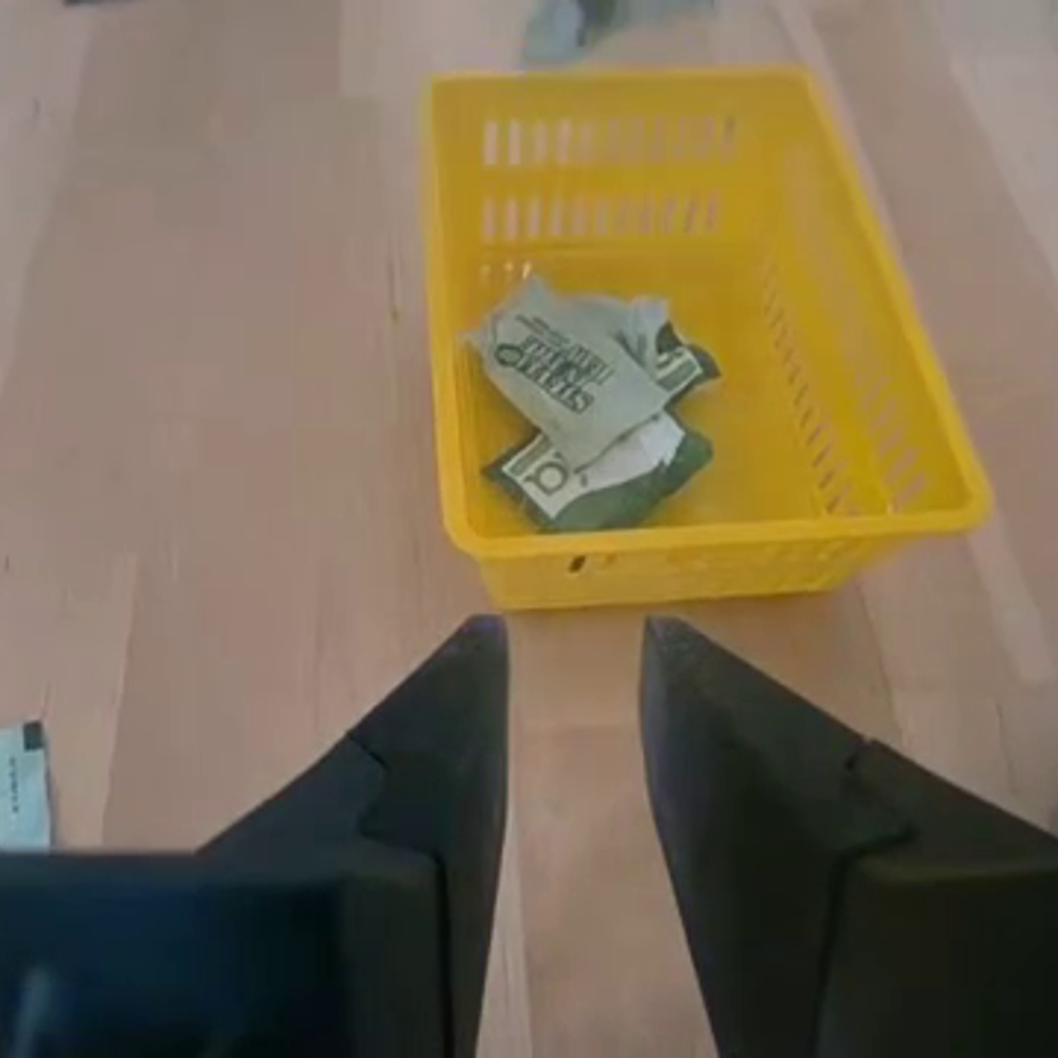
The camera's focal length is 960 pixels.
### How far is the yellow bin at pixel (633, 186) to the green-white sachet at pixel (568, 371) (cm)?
6.9

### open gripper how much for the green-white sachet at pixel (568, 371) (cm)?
3.4

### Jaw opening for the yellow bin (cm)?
11.2

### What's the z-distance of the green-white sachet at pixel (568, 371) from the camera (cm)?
26.1

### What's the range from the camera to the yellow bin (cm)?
28.6

